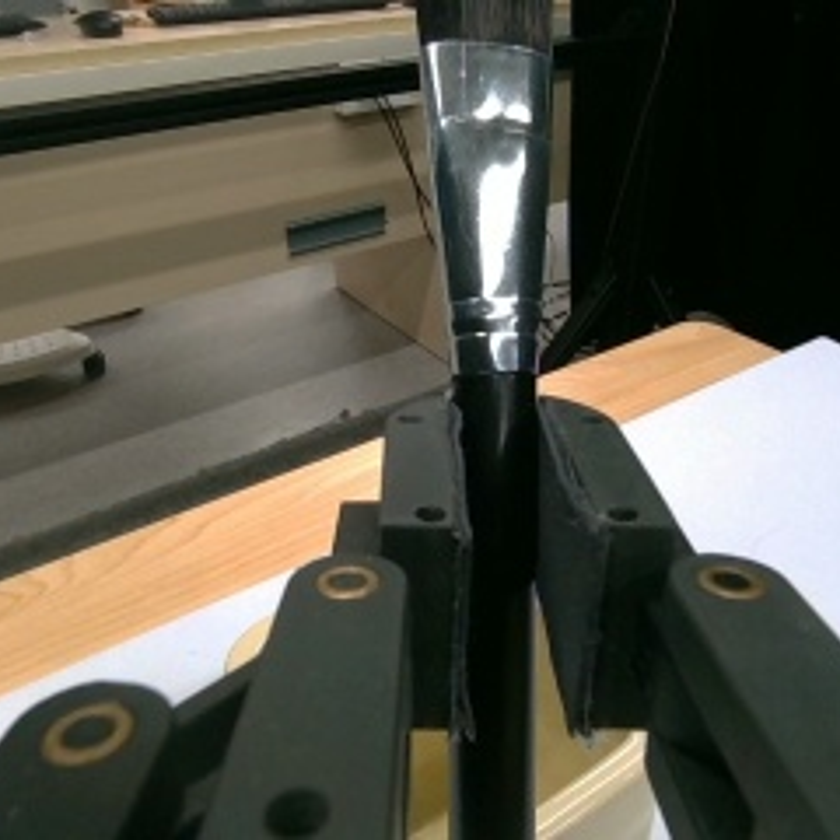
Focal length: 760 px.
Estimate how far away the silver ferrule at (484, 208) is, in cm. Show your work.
Physical size ≈ 1.3 cm
Edges: (439, 208), (544, 208)
Apparent size = 544 - 439 = 105 px
Distance = focal length * physical size / apparent size = 760 * 1.3 / 105 = 9.4 cm
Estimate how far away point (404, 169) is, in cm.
148.1
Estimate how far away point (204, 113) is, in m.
0.937
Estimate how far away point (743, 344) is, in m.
0.557
